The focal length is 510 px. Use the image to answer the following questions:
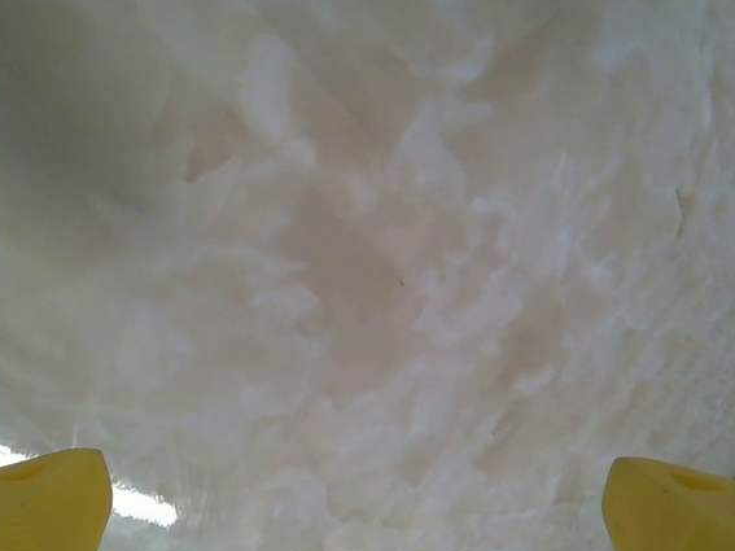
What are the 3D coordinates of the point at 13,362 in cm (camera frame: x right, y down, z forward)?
(-8.9, 2.2, 12.3)

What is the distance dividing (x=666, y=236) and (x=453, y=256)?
0.13m

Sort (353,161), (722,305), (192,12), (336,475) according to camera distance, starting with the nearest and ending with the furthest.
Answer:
1. (192,12)
2. (353,161)
3. (336,475)
4. (722,305)

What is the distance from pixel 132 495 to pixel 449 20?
0.561 ft

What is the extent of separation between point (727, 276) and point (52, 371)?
12.72 inches

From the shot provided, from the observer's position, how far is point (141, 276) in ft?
0.43

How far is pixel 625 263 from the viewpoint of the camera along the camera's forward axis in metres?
0.23

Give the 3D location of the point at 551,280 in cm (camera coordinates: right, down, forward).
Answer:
(7.6, 0.2, 21.2)

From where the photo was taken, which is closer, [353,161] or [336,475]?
[353,161]

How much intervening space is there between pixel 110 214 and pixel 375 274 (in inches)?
3.16

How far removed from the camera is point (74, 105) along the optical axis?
11.0cm

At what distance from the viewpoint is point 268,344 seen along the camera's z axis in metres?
0.16

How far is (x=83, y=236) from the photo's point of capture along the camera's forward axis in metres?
0.12

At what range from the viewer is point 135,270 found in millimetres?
130

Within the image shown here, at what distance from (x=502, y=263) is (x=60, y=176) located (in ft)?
0.48

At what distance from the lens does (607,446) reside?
0.965 ft

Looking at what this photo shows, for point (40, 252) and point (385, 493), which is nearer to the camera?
point (40, 252)

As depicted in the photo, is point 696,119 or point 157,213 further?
point 696,119

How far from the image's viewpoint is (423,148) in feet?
0.52

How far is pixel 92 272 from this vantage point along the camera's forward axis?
0.12 m

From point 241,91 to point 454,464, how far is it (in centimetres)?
18.1

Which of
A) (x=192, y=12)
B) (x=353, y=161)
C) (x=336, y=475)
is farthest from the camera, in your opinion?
(x=336, y=475)

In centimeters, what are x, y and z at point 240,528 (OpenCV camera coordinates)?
(-4.6, 9.2, 18.1)
